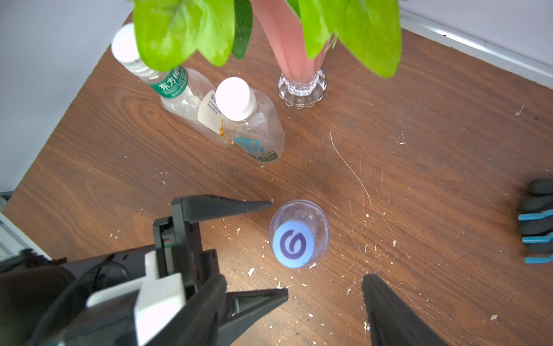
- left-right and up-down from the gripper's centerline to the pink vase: right 25 millimetres / up 70 millimetres
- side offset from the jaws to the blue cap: right 6 millimetres
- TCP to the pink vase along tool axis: 295 millimetres
